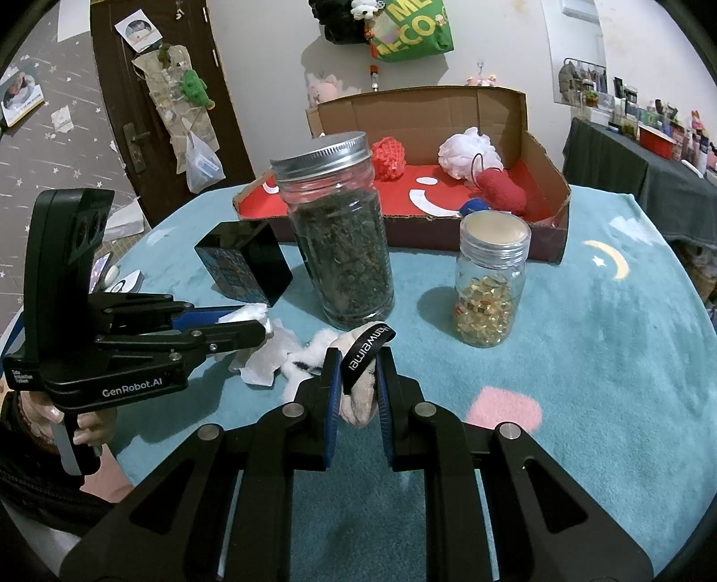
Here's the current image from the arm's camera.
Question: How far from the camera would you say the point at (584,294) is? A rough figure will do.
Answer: around 0.17 m

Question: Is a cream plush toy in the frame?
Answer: yes

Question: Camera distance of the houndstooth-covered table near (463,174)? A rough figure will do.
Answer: not in the image

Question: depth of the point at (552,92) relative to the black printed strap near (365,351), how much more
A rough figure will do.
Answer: around 0.62 m

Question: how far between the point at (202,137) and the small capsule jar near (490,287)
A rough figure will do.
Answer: around 1.61 m

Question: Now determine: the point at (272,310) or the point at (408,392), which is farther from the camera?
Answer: the point at (272,310)

